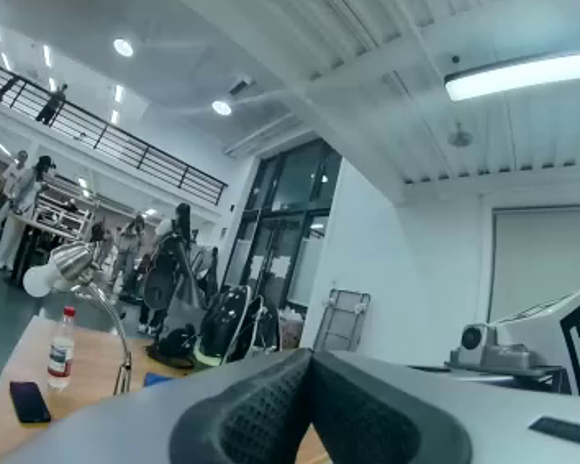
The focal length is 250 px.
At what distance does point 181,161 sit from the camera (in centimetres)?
589.2

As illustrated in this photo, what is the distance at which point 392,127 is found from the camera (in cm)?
211.5

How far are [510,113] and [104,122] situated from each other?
23.076 feet

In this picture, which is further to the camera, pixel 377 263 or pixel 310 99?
pixel 377 263

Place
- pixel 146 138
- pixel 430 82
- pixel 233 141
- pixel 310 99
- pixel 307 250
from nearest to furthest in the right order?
pixel 430 82 < pixel 310 99 < pixel 307 250 < pixel 146 138 < pixel 233 141

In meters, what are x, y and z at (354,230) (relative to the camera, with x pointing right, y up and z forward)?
(0.938, 0.024, 3.497)

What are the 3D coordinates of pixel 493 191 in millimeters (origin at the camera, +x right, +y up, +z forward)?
(2313, 472, 2270)

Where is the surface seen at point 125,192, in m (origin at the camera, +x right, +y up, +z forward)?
(-3.905, 0.921, 5.294)

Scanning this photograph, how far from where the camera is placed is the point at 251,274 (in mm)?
5340

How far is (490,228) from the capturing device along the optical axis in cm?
223.7

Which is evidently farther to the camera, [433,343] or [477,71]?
[433,343]

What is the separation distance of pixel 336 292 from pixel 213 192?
15.106ft

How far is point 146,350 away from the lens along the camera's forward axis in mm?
983

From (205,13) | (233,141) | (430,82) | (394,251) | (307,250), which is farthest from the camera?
(233,141)

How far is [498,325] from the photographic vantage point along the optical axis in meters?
0.14

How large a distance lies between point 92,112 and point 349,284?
6.44 m

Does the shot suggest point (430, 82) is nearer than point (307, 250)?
Yes

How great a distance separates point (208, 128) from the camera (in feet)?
19.59

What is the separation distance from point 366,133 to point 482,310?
2204mm

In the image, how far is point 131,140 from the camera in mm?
5166

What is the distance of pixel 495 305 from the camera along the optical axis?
2048 millimetres

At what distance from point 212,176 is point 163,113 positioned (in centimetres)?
201.1

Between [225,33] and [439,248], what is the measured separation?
9.612 feet
